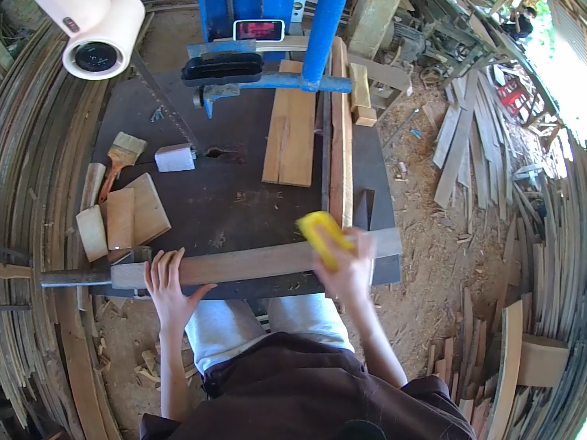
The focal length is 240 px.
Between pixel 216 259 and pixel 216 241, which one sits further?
pixel 216 241

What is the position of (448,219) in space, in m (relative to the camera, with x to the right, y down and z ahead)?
(1.096, -0.003, 1.449)

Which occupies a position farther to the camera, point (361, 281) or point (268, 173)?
point (268, 173)

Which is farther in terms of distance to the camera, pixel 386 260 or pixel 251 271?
pixel 386 260

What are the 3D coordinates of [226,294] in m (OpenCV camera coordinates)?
(-0.143, 0.158, 0.483)

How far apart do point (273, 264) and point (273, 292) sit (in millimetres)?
98

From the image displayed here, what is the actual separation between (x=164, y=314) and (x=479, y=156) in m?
2.334

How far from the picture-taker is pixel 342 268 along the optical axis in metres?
0.373

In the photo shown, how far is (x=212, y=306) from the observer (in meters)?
0.475

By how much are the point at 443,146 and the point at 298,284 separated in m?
1.687

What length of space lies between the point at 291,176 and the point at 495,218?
199.0 centimetres

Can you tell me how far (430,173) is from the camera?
1.532 meters

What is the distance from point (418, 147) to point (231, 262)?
5.470 ft

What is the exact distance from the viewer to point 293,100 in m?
0.562

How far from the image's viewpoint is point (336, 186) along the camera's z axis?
49.2 centimetres

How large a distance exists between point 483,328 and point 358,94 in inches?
69.41

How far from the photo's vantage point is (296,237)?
50.8 cm

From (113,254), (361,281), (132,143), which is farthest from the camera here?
(132,143)

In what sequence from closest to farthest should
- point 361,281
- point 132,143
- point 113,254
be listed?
point 361,281 → point 113,254 → point 132,143

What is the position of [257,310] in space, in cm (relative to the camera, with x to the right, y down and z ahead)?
(-10.9, 27.5, 69.5)

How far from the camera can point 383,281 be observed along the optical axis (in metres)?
0.504

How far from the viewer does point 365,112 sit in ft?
1.847

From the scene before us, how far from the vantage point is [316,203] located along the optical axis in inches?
20.72
